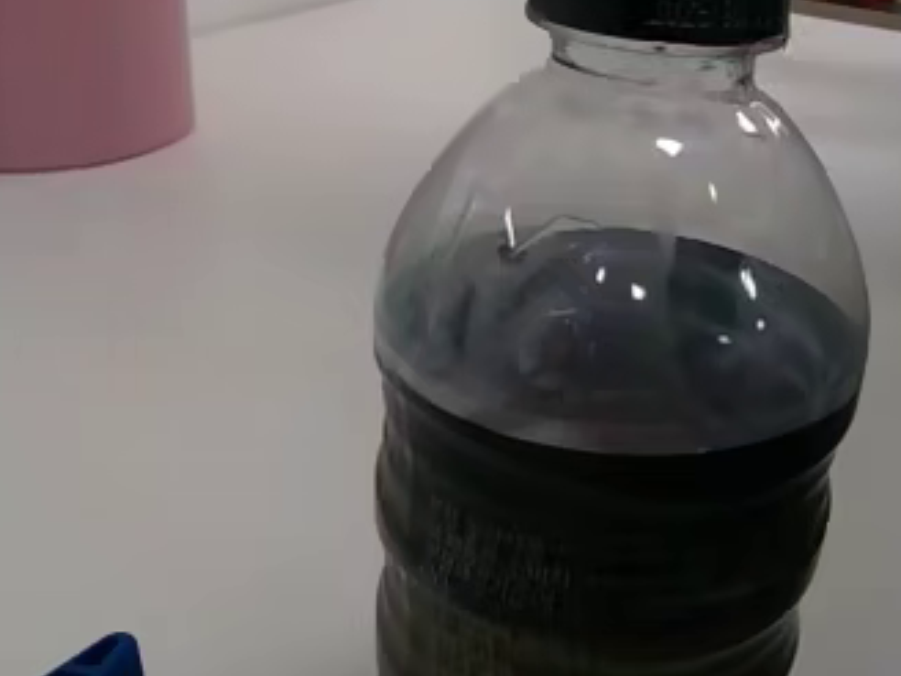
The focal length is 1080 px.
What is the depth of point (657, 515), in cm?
13.1
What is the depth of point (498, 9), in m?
0.889
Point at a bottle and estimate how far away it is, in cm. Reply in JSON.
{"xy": [619, 361], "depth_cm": 12.3}
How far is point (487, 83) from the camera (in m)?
0.697
